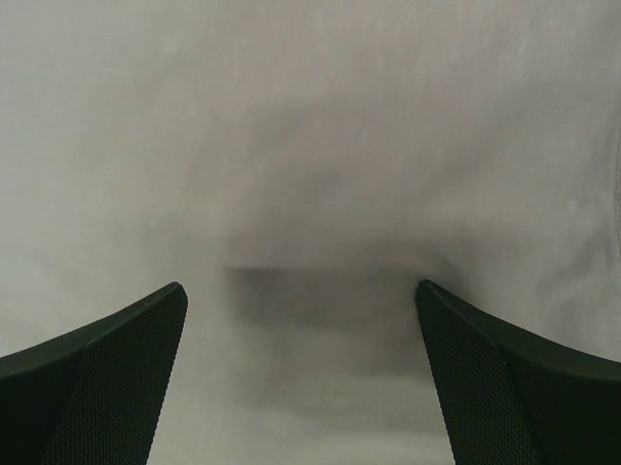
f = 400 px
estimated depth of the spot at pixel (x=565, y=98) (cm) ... 13
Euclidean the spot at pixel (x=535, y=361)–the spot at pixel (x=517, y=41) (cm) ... 10
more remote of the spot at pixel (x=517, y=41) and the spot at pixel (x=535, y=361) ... spot at pixel (x=517, y=41)
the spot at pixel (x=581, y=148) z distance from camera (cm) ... 13
